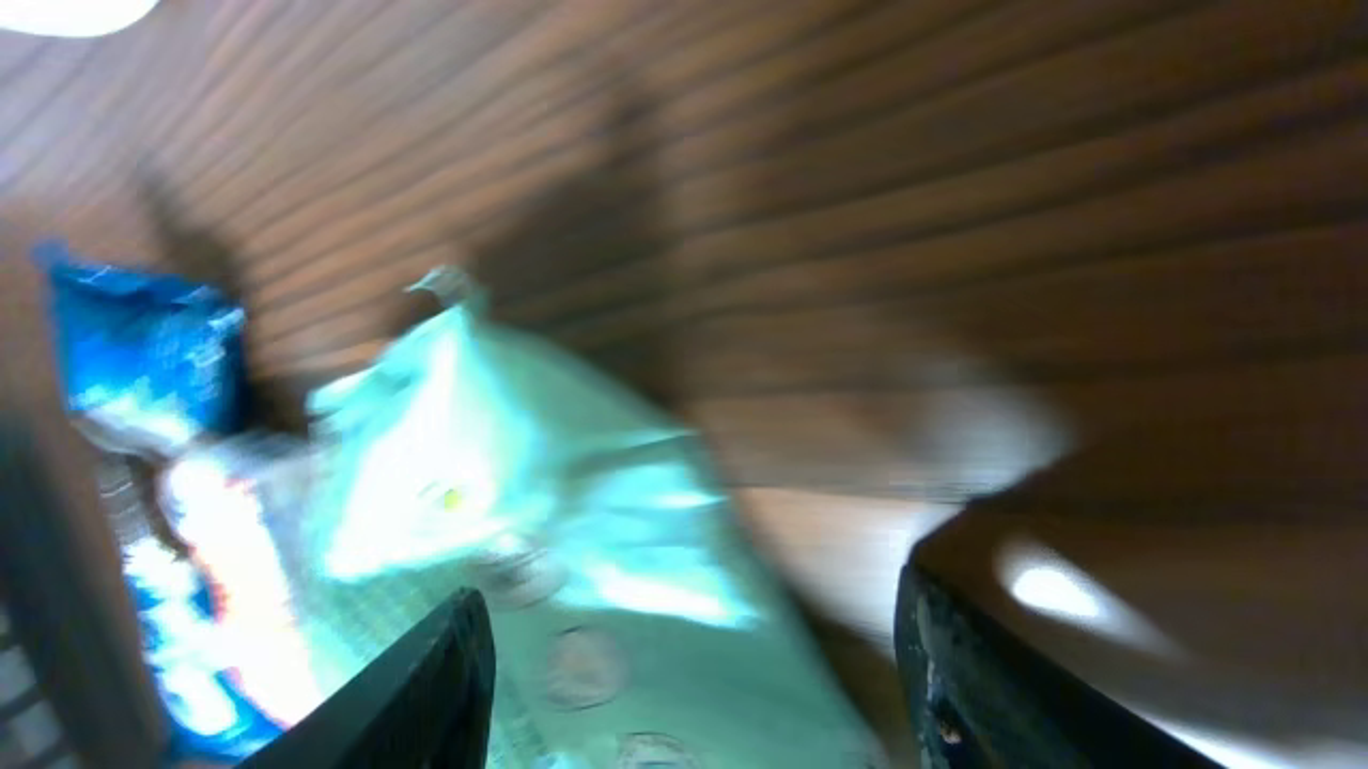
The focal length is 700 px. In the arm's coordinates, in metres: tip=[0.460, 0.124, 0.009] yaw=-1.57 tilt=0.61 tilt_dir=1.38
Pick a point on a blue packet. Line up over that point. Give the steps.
Blue packet: pixel (144, 327)
Going straight down, the gripper lands at: (718, 596)
Error right in the image ~ -0.169 m
Error up in the image ~ 0.018 m
Image right, in the arm's axes = (cos(yaw), sin(yaw)) = (cos(-1.57), sin(-1.57)) = (0.001, -1.000)
Image up, in the arm's axes = (-sin(yaw), cos(yaw)) = (1.000, 0.001)
Move = error right * image right + error up * image up = -0.169 * (0.001, -1.000) + 0.018 * (1.000, 0.001) = (0.018, 0.169) m
Target = tip + move = (0.460, 0.124) + (0.018, 0.169) = (0.478, 0.293) m
Distance to move = sqrt(0.018**2 + 0.169**2) = 0.170 m
Lined up to begin with (within 0.02 m)? 0.170 >= 0.02, so no
